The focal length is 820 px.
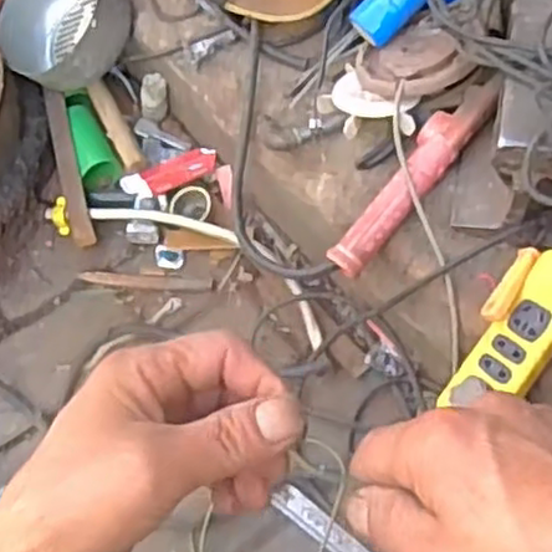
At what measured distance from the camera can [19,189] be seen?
1058 mm

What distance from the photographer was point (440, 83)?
34.05 inches

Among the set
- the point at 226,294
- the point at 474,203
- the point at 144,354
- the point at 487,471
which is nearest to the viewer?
the point at 487,471

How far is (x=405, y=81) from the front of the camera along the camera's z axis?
2.818 feet

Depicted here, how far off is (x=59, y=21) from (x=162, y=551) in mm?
709

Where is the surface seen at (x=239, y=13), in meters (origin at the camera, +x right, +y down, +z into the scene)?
(-0.043, -0.308, 0.938)

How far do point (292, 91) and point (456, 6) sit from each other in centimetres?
22.0

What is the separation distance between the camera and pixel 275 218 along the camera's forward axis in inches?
41.40

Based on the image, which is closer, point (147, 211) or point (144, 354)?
point (144, 354)

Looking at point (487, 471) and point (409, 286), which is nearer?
point (487, 471)

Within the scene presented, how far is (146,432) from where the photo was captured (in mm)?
325

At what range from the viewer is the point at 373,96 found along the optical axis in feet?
2.960

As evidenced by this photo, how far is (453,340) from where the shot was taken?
0.843 meters

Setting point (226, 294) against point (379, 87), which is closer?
point (379, 87)

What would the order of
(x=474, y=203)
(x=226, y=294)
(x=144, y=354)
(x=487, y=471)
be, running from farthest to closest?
(x=226, y=294) > (x=474, y=203) > (x=144, y=354) > (x=487, y=471)

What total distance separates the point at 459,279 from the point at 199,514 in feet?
1.183

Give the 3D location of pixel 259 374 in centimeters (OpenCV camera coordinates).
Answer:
(-0.7, 4.2, 36.1)

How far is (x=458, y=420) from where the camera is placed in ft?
0.966

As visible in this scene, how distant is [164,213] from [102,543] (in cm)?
76.5

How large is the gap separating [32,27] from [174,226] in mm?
359

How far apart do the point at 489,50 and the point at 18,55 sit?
0.672 metres

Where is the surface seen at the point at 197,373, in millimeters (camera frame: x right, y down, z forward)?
(-33, 41, 359)

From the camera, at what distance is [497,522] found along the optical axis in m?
0.269
